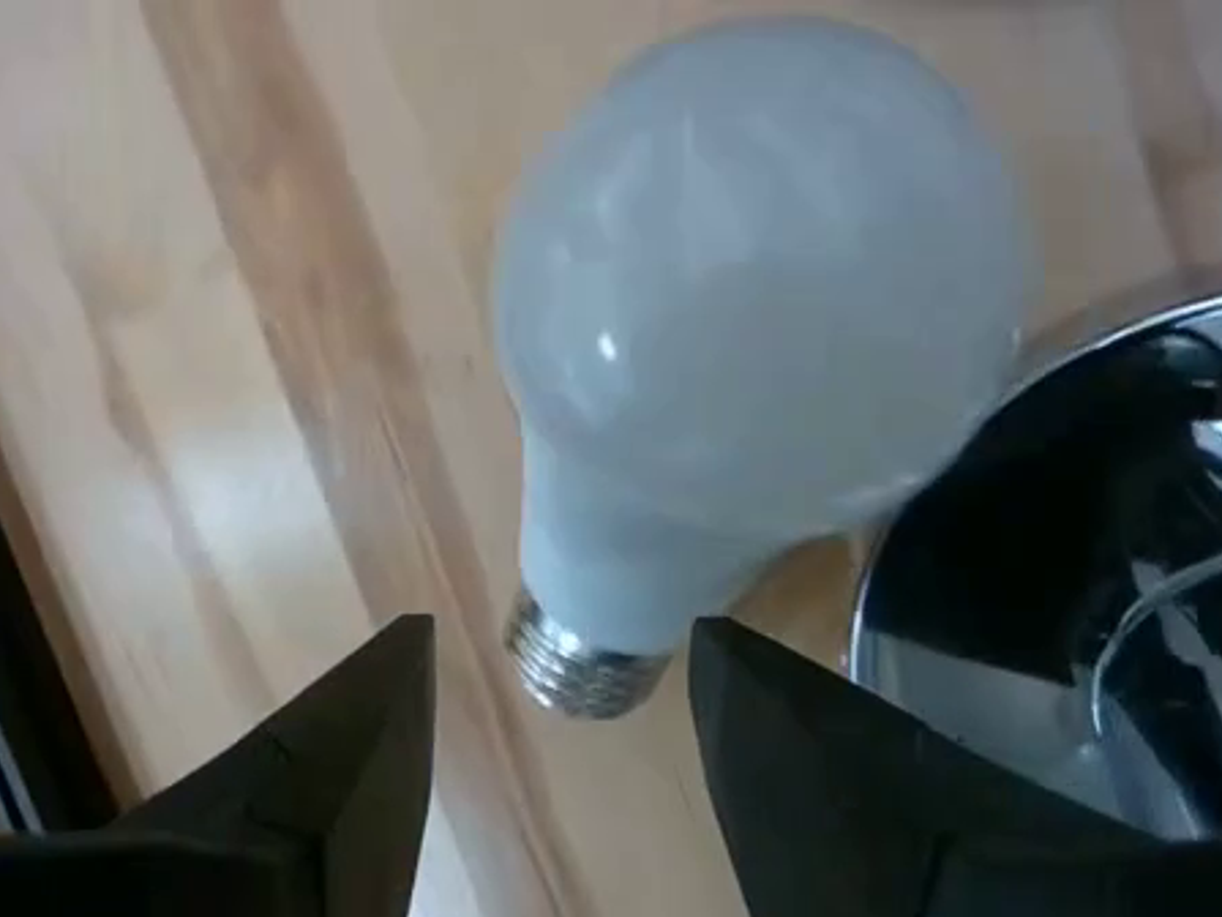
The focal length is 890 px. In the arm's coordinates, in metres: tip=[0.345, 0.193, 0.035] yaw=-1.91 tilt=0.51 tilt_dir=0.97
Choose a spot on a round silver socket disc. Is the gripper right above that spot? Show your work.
Round silver socket disc: pixel (1133, 626)
Going straight down, the gripper lands at: (602, 624)
Offset right in the image ~ 0.062 m
Offset up in the image ~ 0.003 m
Image right, in the arm's axes = (cos(yaw), sin(yaw)) = (cos(-1.91), sin(-1.91)) = (-0.333, -0.943)
Image up, in the arm's axes = (-sin(yaw), cos(yaw)) = (0.943, -0.333)
Move = offset right * image right + offset up * image up = 0.062 * (-0.333, -0.943) + 0.003 * (0.943, -0.333) = (-0.018, -0.059) m
Goal = tip + move = (0.345, 0.193) + (-0.018, -0.059) = (0.327, 0.134) m
Length of the move = sqrt((-0.018)**2 + (-0.059)**2) = 0.062 m
Lined up (within 0.02 m)? 0.062 >= 0.02, so no
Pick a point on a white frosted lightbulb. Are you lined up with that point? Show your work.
White frosted lightbulb: pixel (751, 328)
Going straight down, the gripper lands at: (602, 624)
Offset right in the image ~ 0.021 m
Offset up in the image ~ 0.040 m
Image right, in the arm's axes = (cos(yaw), sin(yaw)) = (cos(-1.91), sin(-1.91)) = (-0.333, -0.943)
Image up, in the arm's axes = (-sin(yaw), cos(yaw)) = (0.943, -0.333)
Move = offset right * image right + offset up * image up = 0.021 * (-0.333, -0.943) + 0.040 * (0.943, -0.333) = (0.031, -0.033) m
Goal = tip + move = (0.345, 0.193) + (0.031, -0.033) = (0.376, 0.160) m
Length of the move = sqrt(0.031**2 + (-0.033)**2) = 0.045 m
Lined up (within 0.02 m)? 0.045 >= 0.02, so no
